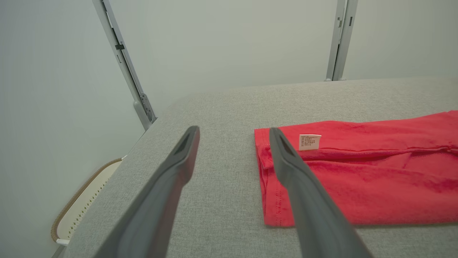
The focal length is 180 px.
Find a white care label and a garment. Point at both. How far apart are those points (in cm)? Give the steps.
White care label: at (309, 140), depth ≈ 22.9 cm
Garment: at (382, 163), depth ≈ 22.7 cm
Difference in the image plane ≈ 10.4 cm
Depth difference = 22.9 - 22.7 = 0.2 cm
Straight-line distance = sqrt(difference in the image plane^2 + depth difference^2) = sqrt(10.4^2 + 0.2^2) = 10.4 cm
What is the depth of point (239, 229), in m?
0.202
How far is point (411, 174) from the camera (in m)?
0.202
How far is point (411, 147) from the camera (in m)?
0.227
